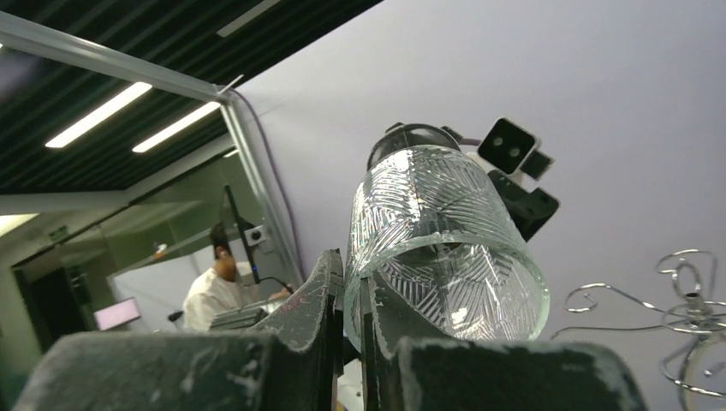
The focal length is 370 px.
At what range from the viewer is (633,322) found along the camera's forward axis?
680mm

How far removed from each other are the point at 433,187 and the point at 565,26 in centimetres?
72.2

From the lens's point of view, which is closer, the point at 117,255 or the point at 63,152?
the point at 63,152

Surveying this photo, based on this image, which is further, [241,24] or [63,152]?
[63,152]

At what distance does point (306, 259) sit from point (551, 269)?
1.729 feet

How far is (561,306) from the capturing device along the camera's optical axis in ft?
2.35

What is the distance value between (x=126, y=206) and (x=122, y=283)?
3.567 ft

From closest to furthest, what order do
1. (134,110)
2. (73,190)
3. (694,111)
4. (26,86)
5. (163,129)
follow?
(694,111) < (26,86) < (134,110) < (163,129) < (73,190)

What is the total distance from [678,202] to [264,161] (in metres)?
0.83

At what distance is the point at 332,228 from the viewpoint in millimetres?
850

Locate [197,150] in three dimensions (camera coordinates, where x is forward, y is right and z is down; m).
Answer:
(4.038, -1.817, -0.633)

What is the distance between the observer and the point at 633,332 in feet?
2.23

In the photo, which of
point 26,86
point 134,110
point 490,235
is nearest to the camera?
point 490,235

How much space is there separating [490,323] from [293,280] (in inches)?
29.01

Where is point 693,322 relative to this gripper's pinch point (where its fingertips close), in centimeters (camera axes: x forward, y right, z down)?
(17.6, 29.7, 8.1)

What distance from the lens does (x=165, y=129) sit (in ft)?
10.84

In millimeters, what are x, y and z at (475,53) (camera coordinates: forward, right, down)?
(727, 222, -305)

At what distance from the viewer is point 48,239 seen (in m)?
4.04

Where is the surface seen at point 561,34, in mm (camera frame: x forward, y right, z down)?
(680, 368, -322)

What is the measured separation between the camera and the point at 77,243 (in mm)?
4108

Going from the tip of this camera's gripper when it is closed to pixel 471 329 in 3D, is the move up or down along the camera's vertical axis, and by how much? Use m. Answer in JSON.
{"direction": "down", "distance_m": 0.029}

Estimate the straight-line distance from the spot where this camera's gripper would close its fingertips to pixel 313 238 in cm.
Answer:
72.8

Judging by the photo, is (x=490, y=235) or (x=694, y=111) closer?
(x=490, y=235)

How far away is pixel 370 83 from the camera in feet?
2.61

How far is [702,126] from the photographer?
0.63m

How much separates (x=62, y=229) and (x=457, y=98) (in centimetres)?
486.1

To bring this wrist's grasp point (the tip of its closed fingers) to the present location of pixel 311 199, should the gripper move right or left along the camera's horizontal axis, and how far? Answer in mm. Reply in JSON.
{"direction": "left", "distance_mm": 116}
